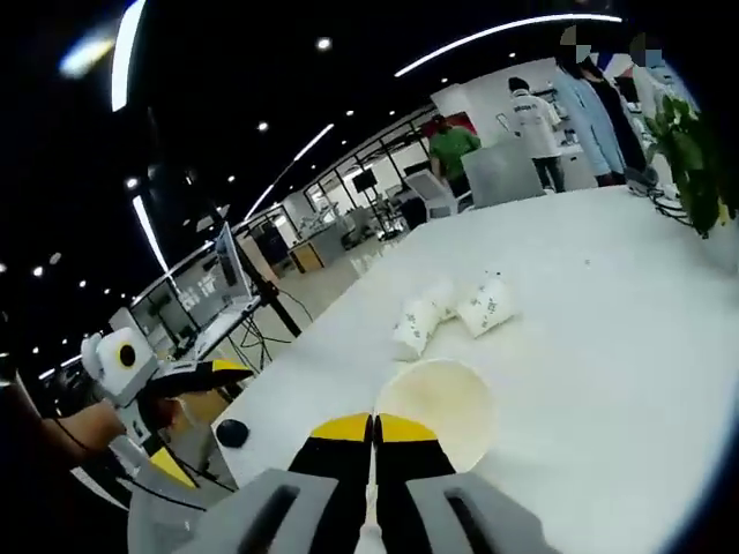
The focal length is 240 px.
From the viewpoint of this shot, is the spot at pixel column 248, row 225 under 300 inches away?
yep

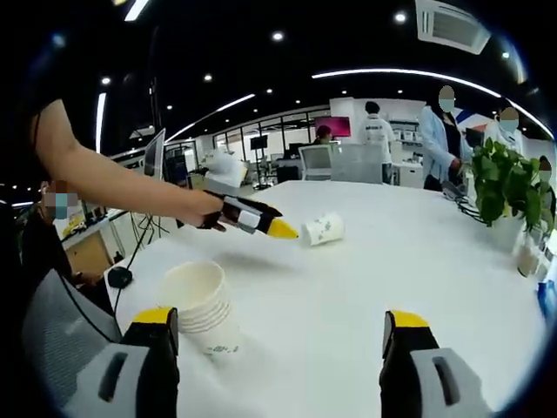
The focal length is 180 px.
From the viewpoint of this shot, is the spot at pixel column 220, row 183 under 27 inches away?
yep

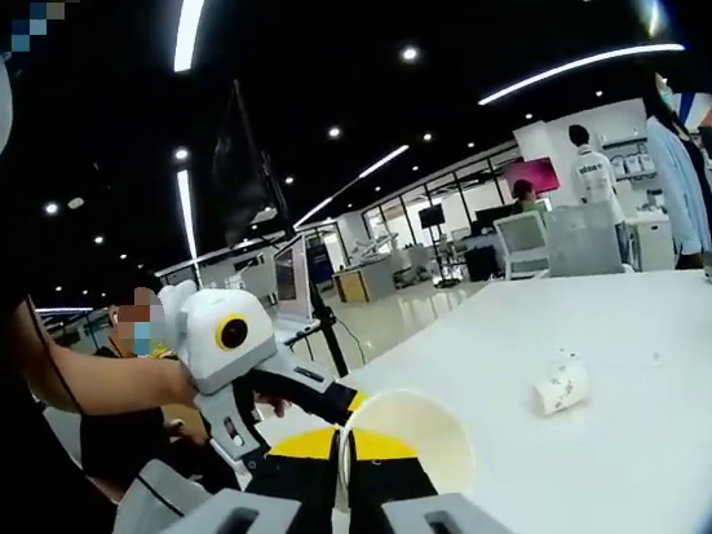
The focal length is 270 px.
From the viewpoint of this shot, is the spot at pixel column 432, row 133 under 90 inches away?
nope

